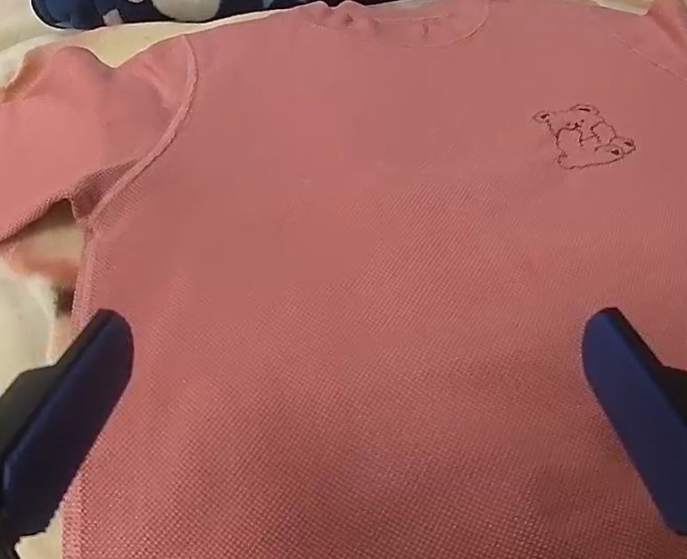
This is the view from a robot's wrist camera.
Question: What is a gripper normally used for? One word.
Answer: Grasping

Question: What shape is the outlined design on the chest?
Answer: A teddy bear

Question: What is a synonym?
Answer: A synonym is a word that means the same or nearly the same as another word.

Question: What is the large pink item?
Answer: A sweater

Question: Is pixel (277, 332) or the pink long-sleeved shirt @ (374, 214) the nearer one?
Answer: Pixel (277, 332) is in front.

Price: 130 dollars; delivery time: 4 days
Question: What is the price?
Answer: 130 dollars

